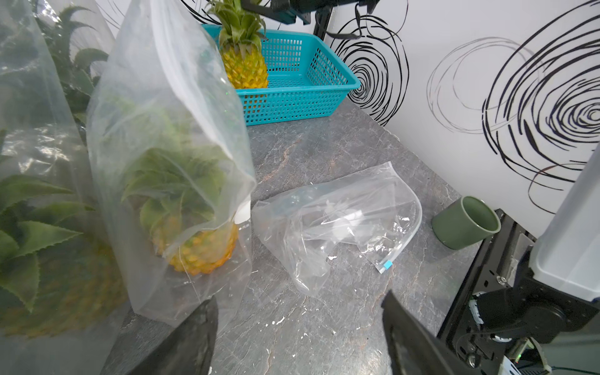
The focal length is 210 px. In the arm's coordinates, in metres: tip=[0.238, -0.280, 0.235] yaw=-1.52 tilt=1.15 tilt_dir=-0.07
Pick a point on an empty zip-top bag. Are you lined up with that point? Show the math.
Empty zip-top bag: pixel (327, 224)
Where the gripper would land if lowered straight down: (253, 344)
Offset right in the image ~ 0.118 m
Offset up in the image ~ 0.176 m
Image right, in the arm's axes = (cos(yaw), sin(yaw)) = (cos(-1.52), sin(-1.52)) = (0.051, -0.999)
Image up, in the arm's axes = (-sin(yaw), cos(yaw)) = (0.999, 0.051)
Move = offset right * image right + offset up * image up = 0.118 * (0.051, -0.999) + 0.176 * (0.999, 0.051) = (0.182, -0.109) m
Goal = tip + move = (0.238, -0.280) + (0.182, -0.109) = (0.420, -0.389) m
Length of the move = sqrt(0.182**2 + (-0.109)**2) = 0.212 m
Lined up (within 0.02 m)? 0.212 >= 0.02, so no
